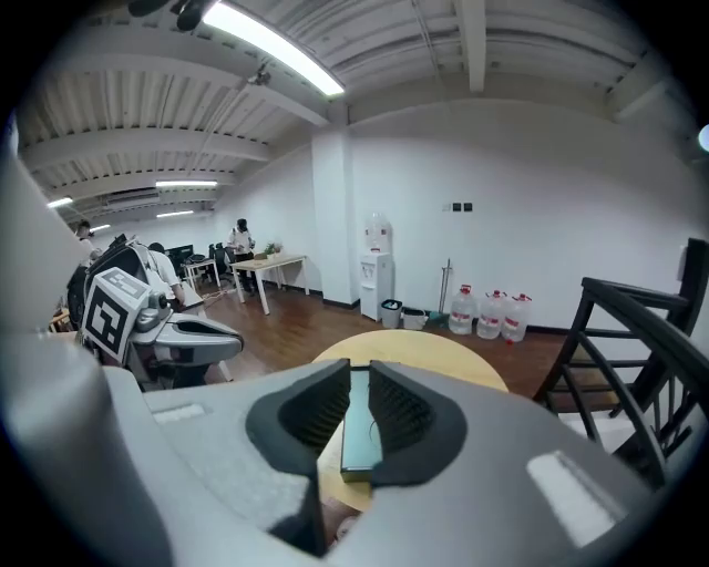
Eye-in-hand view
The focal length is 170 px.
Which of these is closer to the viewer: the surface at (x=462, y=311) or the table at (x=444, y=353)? The table at (x=444, y=353)
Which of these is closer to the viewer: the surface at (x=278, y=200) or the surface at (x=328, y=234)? The surface at (x=328, y=234)
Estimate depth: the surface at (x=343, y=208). 1.82 m
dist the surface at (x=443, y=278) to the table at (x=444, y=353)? 1.38 m
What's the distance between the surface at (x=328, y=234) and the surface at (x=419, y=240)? 1.07 m
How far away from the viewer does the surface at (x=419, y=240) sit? 1.66 m
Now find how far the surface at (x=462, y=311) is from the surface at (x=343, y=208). 1.65 m
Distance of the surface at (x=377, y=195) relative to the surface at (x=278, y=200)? 1.84 m
